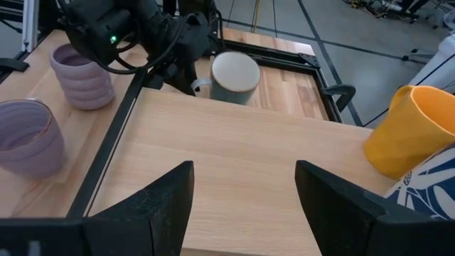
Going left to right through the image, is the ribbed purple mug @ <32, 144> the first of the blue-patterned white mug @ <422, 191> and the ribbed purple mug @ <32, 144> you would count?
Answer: Yes.
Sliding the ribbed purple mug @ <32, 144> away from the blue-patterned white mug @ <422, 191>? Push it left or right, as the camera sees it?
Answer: Left.
